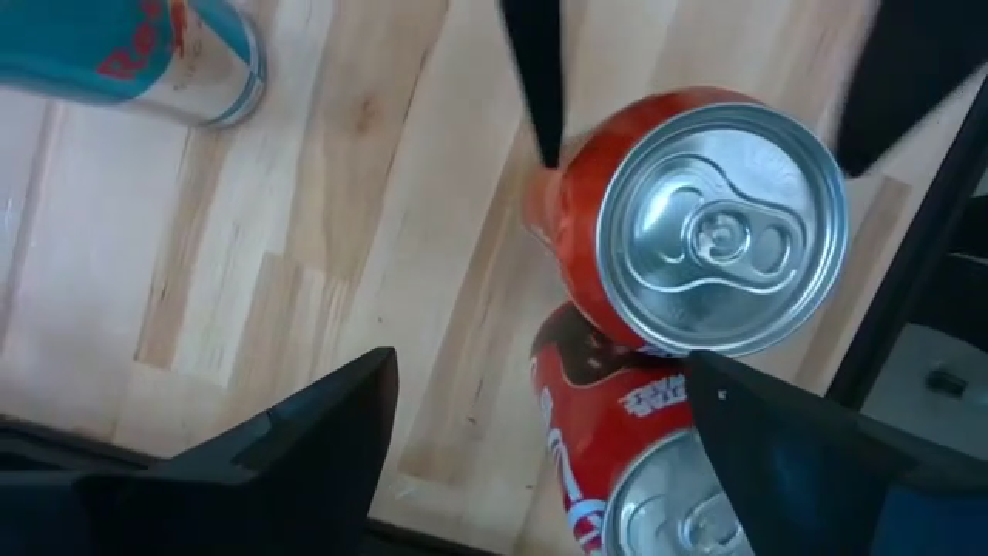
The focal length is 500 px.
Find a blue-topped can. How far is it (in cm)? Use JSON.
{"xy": [162, 56], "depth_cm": 14.1}
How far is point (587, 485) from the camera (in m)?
0.12
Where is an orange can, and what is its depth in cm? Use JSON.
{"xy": [687, 213], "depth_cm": 10.2}
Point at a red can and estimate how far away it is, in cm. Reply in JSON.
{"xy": [646, 504], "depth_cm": 11.6}
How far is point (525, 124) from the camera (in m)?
0.21
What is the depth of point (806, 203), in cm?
10.2
